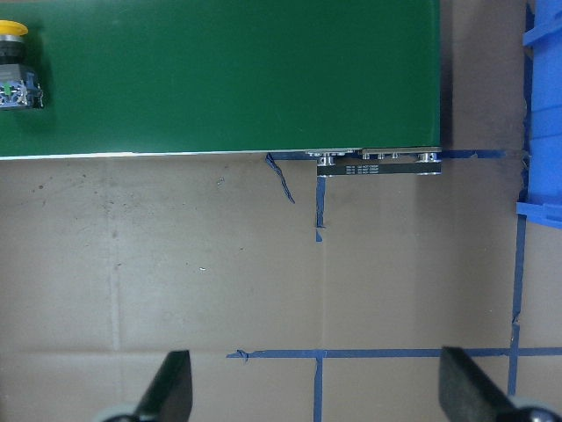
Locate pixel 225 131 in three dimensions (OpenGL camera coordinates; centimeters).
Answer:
(-5.7, 7.8, -40.3)

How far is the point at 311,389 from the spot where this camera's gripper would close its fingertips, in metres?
0.375

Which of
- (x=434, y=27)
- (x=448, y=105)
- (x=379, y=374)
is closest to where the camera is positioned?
(x=434, y=27)

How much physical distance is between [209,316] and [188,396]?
359 millimetres

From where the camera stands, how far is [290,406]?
0.501 metres

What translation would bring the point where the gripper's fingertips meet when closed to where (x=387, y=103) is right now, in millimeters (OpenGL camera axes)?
(91, 163, -240)

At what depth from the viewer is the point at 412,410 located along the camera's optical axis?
1.640 feet

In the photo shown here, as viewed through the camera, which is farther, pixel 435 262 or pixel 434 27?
pixel 435 262

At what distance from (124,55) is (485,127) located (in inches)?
15.63

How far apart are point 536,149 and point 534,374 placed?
10.71 inches

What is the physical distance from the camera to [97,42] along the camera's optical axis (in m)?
0.397

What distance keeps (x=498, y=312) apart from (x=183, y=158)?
0.415 metres

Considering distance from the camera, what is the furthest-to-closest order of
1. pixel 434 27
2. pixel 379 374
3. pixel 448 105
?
1. pixel 379 374
2. pixel 448 105
3. pixel 434 27

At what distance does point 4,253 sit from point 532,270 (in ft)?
2.063

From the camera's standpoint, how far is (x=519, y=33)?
1.503 ft

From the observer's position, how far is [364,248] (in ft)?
1.582

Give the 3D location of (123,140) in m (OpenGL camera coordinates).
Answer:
(-0.158, 0.070, -0.404)

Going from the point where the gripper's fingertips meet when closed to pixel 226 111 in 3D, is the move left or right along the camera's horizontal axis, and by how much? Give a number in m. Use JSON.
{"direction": "left", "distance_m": 0.067}

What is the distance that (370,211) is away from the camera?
47.8 cm

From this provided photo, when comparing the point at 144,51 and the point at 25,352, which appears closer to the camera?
the point at 144,51

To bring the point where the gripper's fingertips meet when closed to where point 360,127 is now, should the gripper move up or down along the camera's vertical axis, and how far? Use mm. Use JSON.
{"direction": "up", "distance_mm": 140}

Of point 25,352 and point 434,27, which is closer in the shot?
point 434,27

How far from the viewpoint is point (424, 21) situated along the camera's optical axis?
15.50 inches

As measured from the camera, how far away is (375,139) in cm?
40.2

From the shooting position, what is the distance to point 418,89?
0.399m

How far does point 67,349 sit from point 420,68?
0.511 meters

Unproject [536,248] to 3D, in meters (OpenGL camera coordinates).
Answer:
(0.299, -0.044, -0.481)
